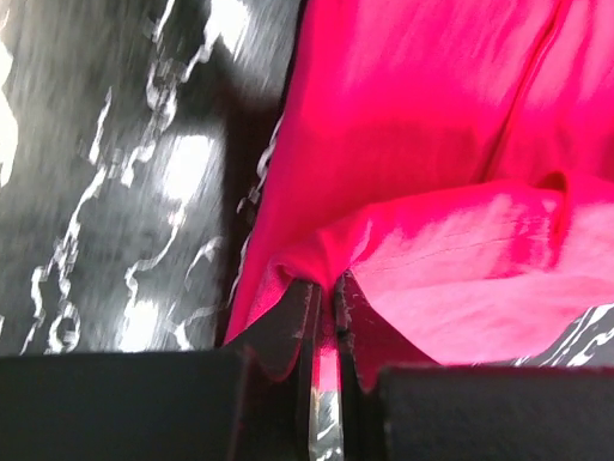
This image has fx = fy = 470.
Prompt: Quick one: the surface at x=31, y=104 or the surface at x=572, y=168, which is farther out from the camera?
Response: Of the surface at x=572, y=168 and the surface at x=31, y=104, the one with the larger depth is the surface at x=572, y=168.

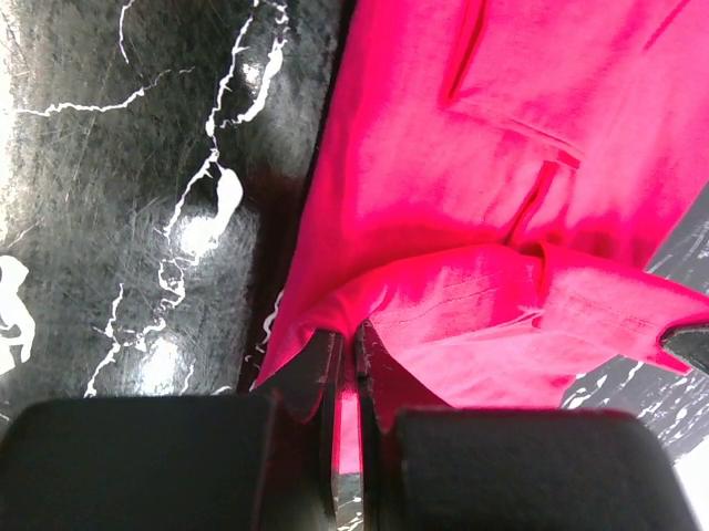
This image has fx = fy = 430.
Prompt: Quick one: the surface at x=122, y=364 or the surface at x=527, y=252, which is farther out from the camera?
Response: Of the surface at x=527, y=252 and the surface at x=122, y=364, the one with the larger depth is the surface at x=527, y=252.

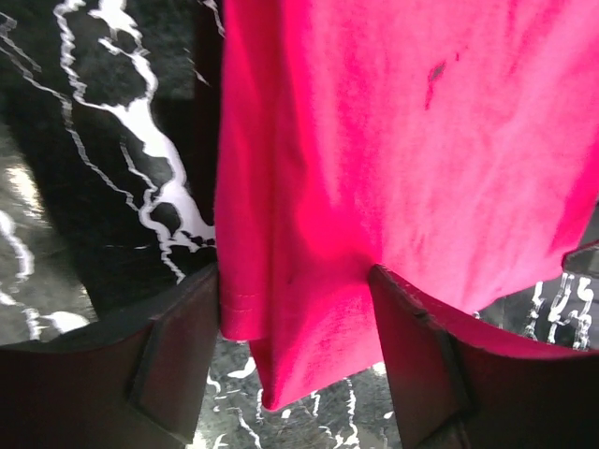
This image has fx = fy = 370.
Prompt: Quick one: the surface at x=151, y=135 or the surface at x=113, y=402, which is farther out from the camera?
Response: Of the surface at x=113, y=402 and the surface at x=151, y=135, the one with the larger depth is the surface at x=151, y=135.

